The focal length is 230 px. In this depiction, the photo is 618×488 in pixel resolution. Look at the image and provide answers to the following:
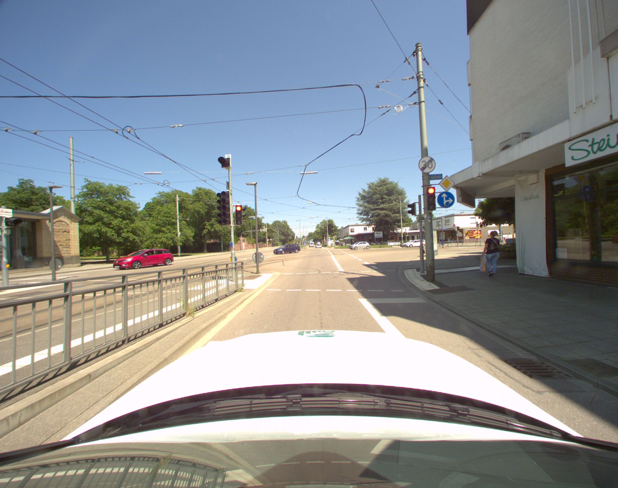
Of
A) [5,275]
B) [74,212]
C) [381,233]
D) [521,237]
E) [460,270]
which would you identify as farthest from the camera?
[381,233]

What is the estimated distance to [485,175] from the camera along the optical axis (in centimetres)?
721

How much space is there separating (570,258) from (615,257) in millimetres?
780

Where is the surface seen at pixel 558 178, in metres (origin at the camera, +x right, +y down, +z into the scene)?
(7.48, -1.91, 7.03)

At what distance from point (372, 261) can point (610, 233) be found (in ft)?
40.3

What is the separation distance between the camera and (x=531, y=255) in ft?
24.6

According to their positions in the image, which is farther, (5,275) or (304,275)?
(5,275)

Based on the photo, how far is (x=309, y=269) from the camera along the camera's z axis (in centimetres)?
1323

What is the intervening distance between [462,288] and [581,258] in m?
3.04

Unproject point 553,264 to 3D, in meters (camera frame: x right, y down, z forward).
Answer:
(7.17, 0.64, 6.90)

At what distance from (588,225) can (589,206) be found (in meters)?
0.64

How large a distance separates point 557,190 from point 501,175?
149 cm

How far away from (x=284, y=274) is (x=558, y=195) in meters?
10.1

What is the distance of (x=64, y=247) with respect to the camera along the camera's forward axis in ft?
67.2

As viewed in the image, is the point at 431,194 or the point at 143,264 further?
the point at 143,264

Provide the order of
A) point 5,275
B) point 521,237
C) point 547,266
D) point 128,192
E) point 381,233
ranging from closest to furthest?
point 547,266 → point 521,237 → point 5,275 → point 128,192 → point 381,233

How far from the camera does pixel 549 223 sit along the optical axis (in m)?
7.01

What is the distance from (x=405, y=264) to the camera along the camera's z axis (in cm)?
1428

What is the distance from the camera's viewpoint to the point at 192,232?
4668 cm

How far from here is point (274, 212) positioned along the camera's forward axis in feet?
92.2

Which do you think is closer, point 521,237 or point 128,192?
point 521,237

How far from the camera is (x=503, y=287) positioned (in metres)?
6.36

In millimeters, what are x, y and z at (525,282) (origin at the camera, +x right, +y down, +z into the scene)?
(6128, 1130, 6671)
